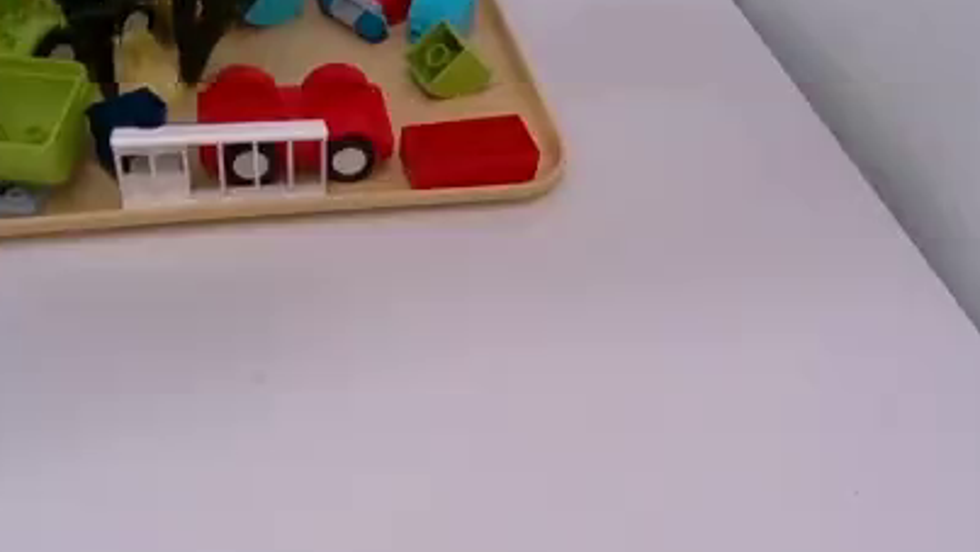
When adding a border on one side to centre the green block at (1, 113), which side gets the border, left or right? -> Left
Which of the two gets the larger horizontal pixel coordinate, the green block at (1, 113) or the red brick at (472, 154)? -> The red brick
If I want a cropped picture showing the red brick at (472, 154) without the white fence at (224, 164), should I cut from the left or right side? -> Left
